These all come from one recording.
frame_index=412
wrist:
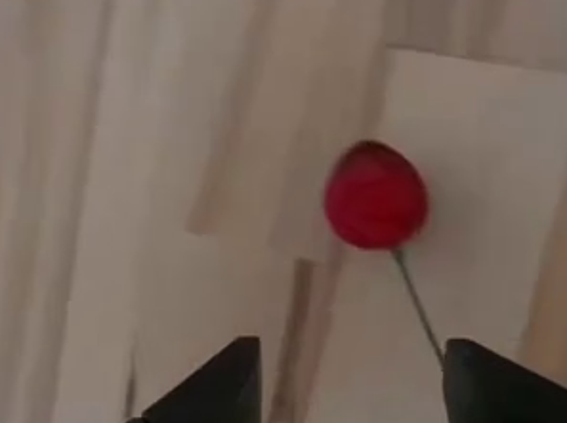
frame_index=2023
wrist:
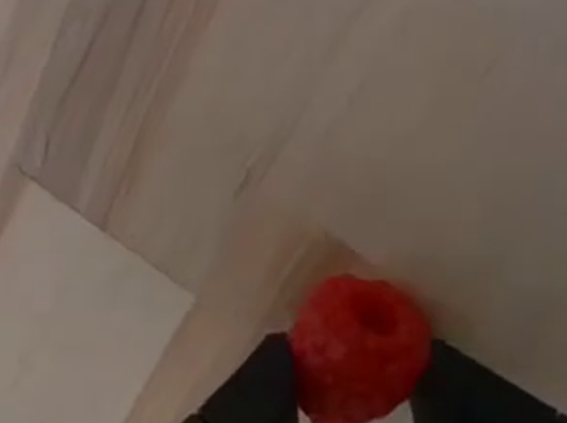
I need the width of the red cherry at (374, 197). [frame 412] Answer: 23 millimeters
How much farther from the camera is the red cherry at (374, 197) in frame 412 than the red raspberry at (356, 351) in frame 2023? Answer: 38 millimeters
